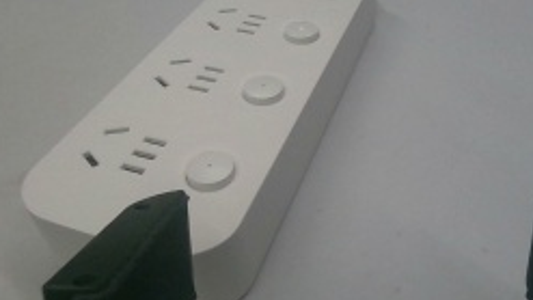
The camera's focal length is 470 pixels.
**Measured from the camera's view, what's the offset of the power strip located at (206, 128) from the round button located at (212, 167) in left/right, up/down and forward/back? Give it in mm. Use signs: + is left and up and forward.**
[5, 13, 14]

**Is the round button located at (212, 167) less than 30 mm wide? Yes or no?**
Yes.

